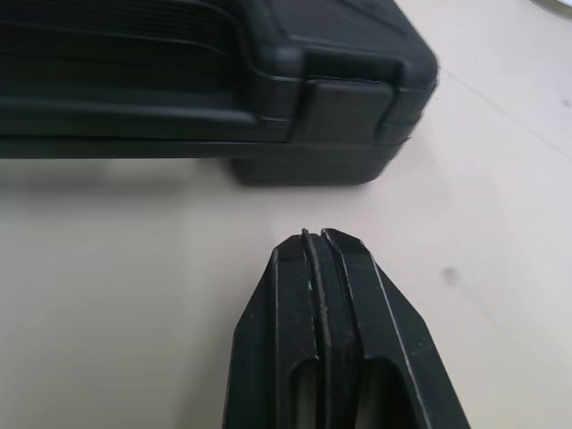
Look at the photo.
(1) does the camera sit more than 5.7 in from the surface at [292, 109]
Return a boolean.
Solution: False
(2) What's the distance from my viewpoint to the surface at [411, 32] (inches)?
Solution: Maybe 4.7 in.
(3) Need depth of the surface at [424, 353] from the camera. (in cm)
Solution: 5.8 cm, roughly.
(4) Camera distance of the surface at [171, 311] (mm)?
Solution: 102 mm or so.
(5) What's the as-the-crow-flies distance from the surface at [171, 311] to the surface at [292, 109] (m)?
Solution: Approximately 0.069 m.
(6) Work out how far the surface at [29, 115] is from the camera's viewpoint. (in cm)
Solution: Roughly 8.6 cm.
